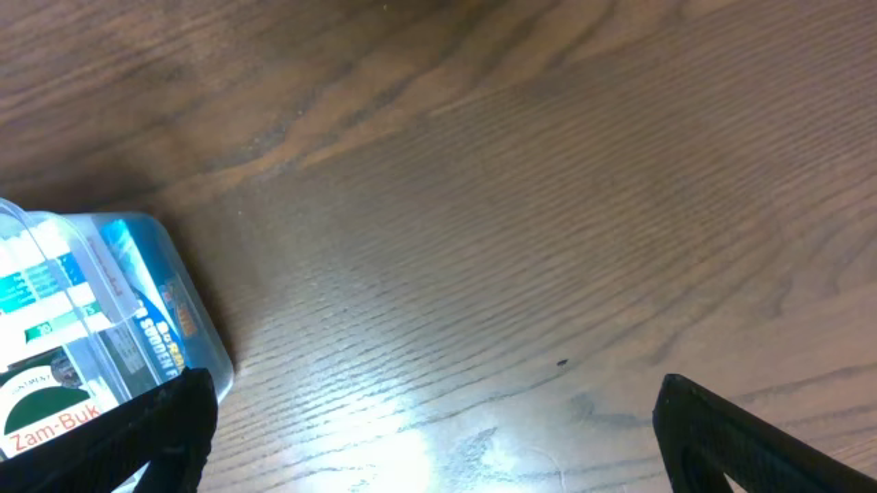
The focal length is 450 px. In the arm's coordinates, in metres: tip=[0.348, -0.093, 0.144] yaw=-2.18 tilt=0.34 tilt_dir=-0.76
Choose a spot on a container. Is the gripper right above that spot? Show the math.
Container: at (104, 321)
Spot straight below the gripper: (421, 280)
Gap right in the picture ≈ -0.141 m
Gap up in the picture ≈ -0.009 m
Picture right, in the arm's axes = (cos(yaw), sin(yaw)) = (cos(-2.18), sin(-2.18)) = (-0.572, -0.820)
Picture up, in the arm's axes = (-sin(yaw), cos(yaw)) = (0.820, -0.572)
Move = gap right × picture right + gap up × picture up = -0.141 × (-0.572, -0.820) + (-0.009) × (0.820, -0.572) = (0.073, 0.121) m
Target = tip + move = (0.348, -0.093) + (0.073, 0.121) = (0.421, 0.028) m
Distance to move = √(0.073² + 0.121²) = 0.141 m
Lined up (within 0.02 m)? 0.141 ≥ 0.02, so no
